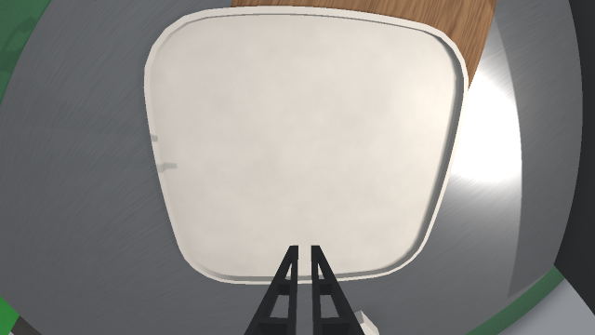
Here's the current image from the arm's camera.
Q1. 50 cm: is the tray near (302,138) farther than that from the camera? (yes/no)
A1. no

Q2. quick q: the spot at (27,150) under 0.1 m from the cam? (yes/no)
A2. no

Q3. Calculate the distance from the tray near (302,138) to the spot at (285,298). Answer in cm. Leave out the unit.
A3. 24.6

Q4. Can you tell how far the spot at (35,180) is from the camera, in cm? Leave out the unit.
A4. 22.5

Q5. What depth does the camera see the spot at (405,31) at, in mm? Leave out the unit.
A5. 190

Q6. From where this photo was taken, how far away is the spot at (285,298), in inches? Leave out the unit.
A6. 13.3

